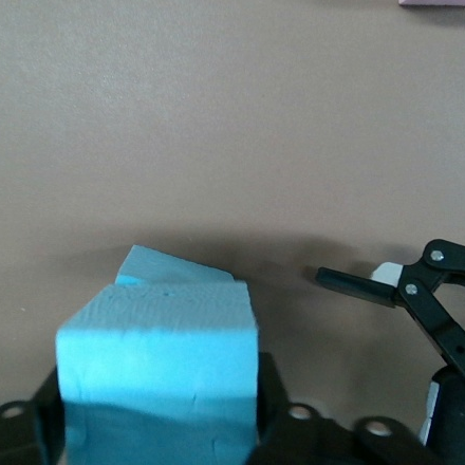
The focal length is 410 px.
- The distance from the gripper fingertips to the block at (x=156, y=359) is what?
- About 2.0 in.
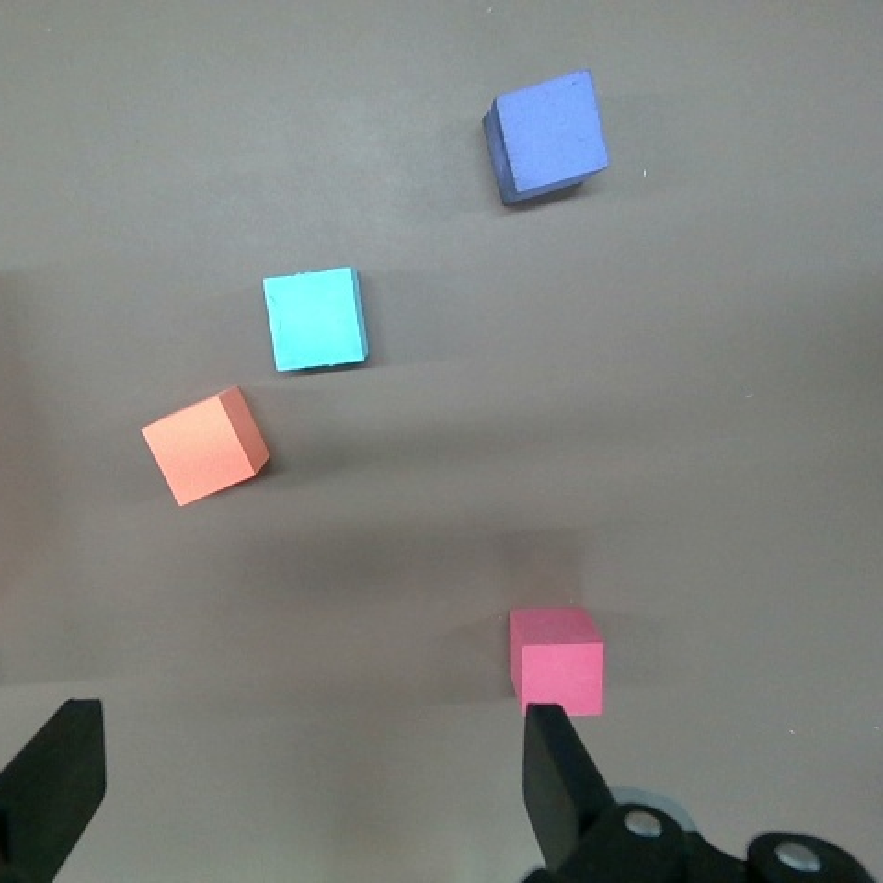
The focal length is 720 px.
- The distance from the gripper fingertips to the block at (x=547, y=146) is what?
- About 15.1 in.
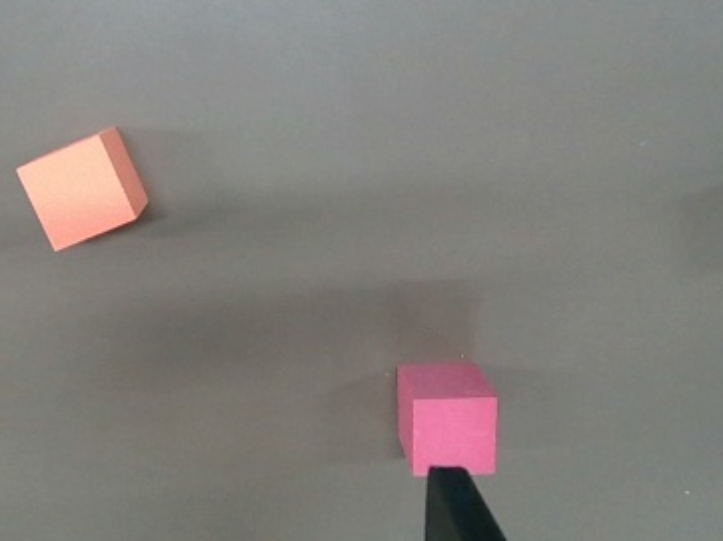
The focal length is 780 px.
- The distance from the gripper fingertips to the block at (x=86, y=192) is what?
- About 13.8 in.
